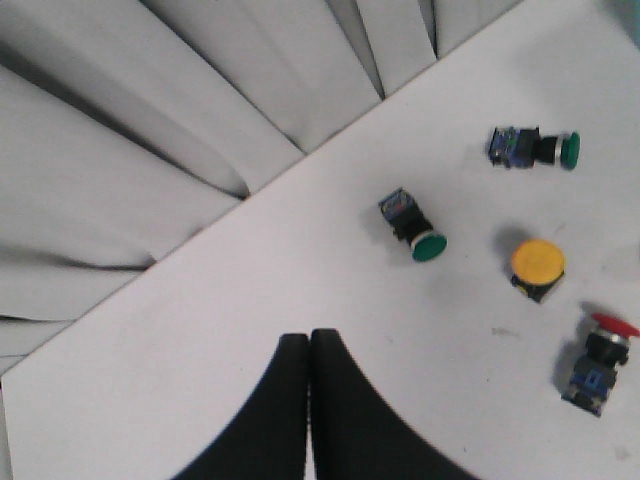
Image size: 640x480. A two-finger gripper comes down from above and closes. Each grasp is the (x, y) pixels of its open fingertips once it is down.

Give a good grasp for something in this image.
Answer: [[389, 244], [433, 211]]

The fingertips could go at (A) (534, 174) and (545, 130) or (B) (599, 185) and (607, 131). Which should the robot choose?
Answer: A

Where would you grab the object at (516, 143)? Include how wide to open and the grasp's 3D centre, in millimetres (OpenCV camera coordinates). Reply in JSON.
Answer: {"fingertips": [[532, 173], [544, 132]], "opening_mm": 46, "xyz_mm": [220, -66, 498]}

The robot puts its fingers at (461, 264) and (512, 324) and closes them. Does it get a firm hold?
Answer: No

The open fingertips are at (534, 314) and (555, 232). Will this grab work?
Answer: Yes

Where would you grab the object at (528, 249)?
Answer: [[500, 270], [577, 271]]

